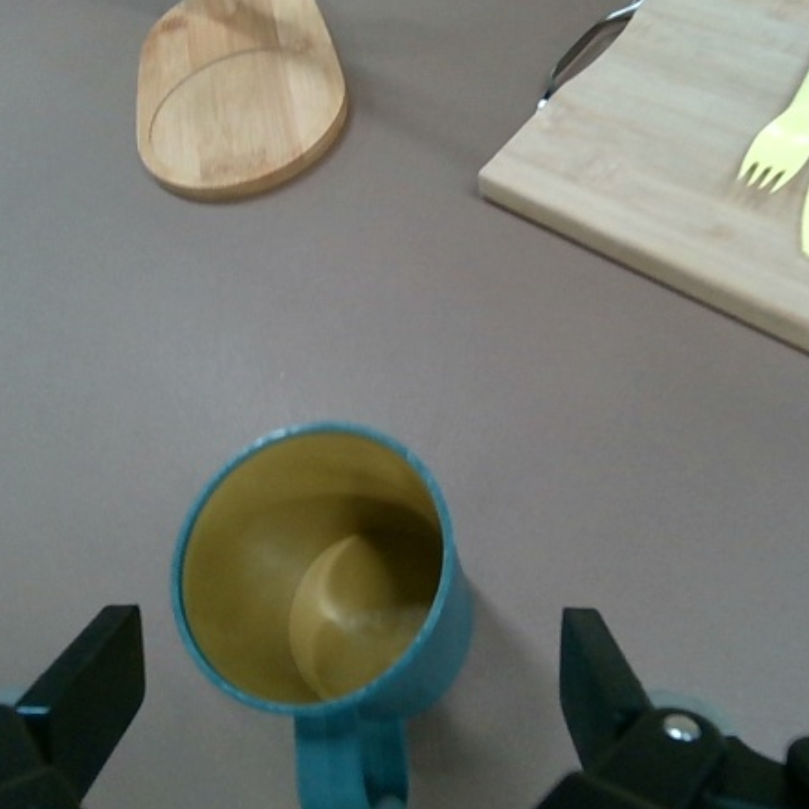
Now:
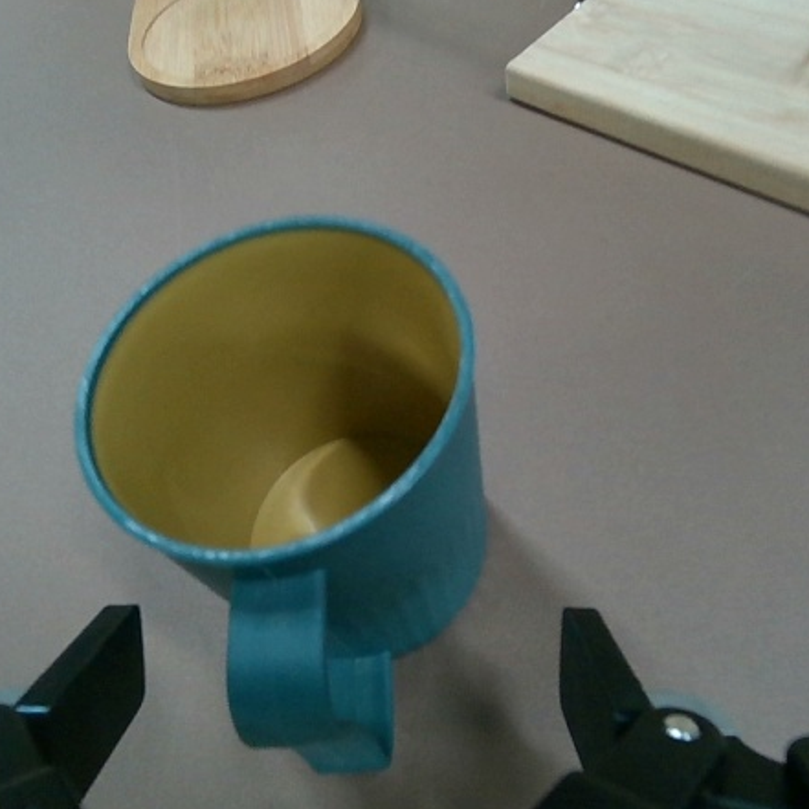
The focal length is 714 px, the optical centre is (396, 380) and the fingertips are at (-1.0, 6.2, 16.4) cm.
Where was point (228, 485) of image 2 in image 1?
[268, 594]
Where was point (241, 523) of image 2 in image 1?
[279, 619]
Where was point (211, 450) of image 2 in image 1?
[255, 576]
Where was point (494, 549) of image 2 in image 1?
[479, 626]
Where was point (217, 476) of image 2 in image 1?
[260, 592]
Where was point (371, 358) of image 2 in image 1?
[374, 494]
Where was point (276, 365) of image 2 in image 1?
[300, 505]
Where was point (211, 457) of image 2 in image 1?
[255, 581]
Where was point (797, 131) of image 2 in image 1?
[723, 247]
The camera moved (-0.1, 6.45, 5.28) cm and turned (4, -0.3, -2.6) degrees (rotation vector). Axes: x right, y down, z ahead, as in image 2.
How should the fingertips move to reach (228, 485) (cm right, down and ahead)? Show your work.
In image 1: (268, 594)
Lens distortion: small
With the camera's turn undone = (268, 594) rotated by (-4, 0.3, 2.6) degrees = (258, 643)
Shift in y = 643 − 485 = 158 px
Pixels from centre = 643 − 380 = 263 px
Depth = (focal length × move down − pixels from centre × move ahead) / shift = (714 × 6.45 − 263 × 5.28) / 158 = (4605.3 − 1388.64) / 158 = 3216.66 / 158 = 20.4 cm
Right of the camera = (x − centre x) × depth / focal length = (228 − 396) × 20.4 / 714 = -4.8 cm
Down from the camera = (y − centre y) × depth / focal length = (485 − 380) × 20.4 / 714 = 3.0 cm
Offset = (right, down, depth) − fingertips = (-4.8, 3.0, 20.4) − (-1.0, 6.2, 16.4) = (-3.8, -3.2, 4.0) cm
Between the fingers? no
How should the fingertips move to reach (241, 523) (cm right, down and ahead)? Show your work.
In image 1: (279, 619)
Lens distortion: small
With the camera's turn undone = (279, 619) rotated by (-4, 0.3, 2.6) degrees = (268, 670)
Shift in y = 670 − 523 = 147 px
Pixels from centre = 670 − 380 = 290 px
Depth = (focal length × move down − pixels from centre × move ahead) / shift = (714 × 6.45 − 290 × 5.28) / 147 = (4605.3 − 1531.2) / 147 = 3074.1 / 147 = 20.9 cm
Right of the camera = (x − centre x) × depth / focal length = (241 − 396) × 20.9 / 714 = -4.5 cm
Down from the camera = (y − centre y) × depth / focal length = (523 − 380) × 20.9 / 714 = 4.2 cm
Offset = (right, down, depth) − fingertips = (-4.5, 4.2, 20.9) − (-1.0, 6.2, 16.4) = (-3.5, -2.0, 4.5) cm
Between the fingers? no
